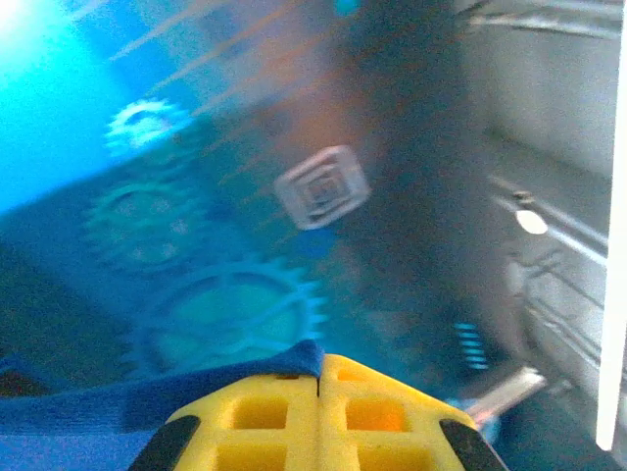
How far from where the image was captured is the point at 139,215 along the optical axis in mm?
405

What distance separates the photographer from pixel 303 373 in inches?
3.11

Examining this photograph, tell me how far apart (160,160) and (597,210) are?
320.4 cm

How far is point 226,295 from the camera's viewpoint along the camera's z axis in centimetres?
49.9

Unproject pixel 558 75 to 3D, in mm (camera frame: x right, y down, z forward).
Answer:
(1567, -1019, 2406)

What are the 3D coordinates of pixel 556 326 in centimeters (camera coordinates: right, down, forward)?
(233.3, 87.3, 361.7)

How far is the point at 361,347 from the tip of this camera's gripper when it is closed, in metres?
0.583

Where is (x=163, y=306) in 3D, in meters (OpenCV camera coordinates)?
(-0.188, 0.090, 0.476)

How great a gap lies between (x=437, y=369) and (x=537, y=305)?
3.582 meters

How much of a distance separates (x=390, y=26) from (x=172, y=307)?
0.408m

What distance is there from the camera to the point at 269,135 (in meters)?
0.405

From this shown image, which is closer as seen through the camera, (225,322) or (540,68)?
(225,322)

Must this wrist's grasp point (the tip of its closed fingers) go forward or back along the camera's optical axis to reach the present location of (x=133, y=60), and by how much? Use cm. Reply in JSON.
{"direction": "forward", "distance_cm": 23.6}

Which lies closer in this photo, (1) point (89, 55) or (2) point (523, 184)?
(1) point (89, 55)

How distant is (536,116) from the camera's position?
2780mm

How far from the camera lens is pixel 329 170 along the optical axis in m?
0.449

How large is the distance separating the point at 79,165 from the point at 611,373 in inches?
139.42

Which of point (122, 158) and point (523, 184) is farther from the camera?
point (523, 184)

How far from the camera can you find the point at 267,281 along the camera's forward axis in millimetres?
508

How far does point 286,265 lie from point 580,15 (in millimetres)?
2069

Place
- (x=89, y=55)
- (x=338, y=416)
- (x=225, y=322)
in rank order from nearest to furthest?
(x=338, y=416), (x=89, y=55), (x=225, y=322)

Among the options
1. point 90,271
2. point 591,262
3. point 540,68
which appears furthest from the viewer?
point 591,262

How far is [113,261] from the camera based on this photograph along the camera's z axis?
423 mm

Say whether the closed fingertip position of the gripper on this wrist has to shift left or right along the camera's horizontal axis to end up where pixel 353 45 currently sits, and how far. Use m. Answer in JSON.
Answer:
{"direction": "right", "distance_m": 0.039}

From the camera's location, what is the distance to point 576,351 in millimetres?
3512

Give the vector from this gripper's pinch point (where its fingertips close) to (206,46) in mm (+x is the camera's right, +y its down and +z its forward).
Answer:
(-98, -204, 249)

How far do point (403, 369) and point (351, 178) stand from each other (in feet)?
1.435
